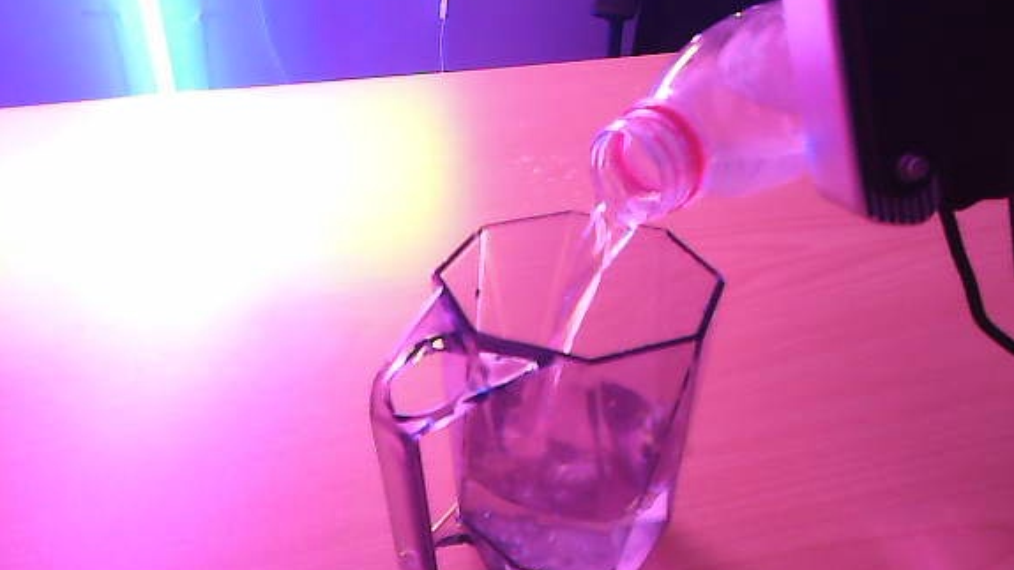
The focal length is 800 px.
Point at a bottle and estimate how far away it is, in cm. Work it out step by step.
Position in the image: (719, 129)
Edge pixels: (676, 58), (716, 195)
Apparent span = √((716 − 676)² + (195 − 58)²) = 143 px
True span ≈ 4.4 cm
Depth = focal length × true span / apparent span = 800 × 4.4 / 143 = 24.6 cm
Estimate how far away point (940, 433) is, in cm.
32.8
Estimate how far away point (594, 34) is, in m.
1.965
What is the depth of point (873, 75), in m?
0.194
